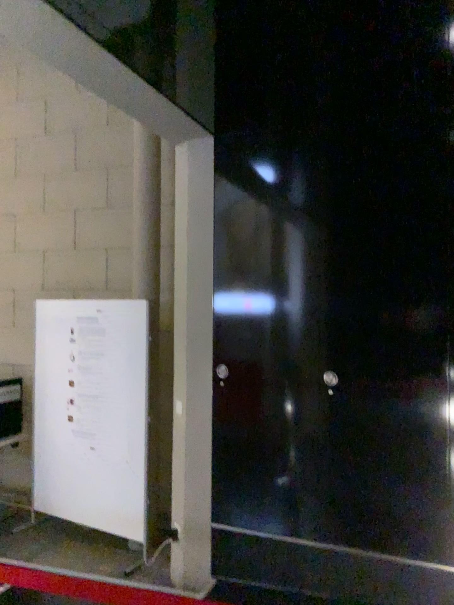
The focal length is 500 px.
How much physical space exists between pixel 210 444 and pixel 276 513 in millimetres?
579

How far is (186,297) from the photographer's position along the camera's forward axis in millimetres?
3398

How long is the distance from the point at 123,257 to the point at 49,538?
2.51m

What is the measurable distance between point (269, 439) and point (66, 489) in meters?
2.09

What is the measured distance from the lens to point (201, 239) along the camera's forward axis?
10.8 feet

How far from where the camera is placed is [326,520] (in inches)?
116

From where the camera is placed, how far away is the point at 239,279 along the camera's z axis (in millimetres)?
3180

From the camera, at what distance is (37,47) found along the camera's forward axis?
208 centimetres

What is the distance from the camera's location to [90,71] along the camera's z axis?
228cm

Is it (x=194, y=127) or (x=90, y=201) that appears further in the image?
(x=90, y=201)

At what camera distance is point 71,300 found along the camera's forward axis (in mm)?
4379

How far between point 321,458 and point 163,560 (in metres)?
1.65

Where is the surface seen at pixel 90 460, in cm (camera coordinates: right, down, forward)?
(-110, 133, 405)

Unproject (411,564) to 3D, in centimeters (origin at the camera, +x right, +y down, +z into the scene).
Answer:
(100, 145, 271)

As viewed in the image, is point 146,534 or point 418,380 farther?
point 146,534

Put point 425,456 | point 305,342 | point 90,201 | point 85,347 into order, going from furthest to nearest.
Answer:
point 90,201 > point 85,347 > point 305,342 > point 425,456

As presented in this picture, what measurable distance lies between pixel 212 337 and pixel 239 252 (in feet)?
1.88

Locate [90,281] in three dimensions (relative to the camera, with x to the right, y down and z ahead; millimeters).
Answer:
(-1340, -144, 4934)

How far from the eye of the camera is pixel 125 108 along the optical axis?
2.73 metres

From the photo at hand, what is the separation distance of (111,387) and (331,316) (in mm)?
1906

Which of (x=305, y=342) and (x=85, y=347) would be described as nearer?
(x=305, y=342)

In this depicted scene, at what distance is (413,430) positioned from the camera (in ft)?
8.97

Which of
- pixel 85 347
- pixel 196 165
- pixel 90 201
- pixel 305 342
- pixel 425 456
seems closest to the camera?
pixel 425 456
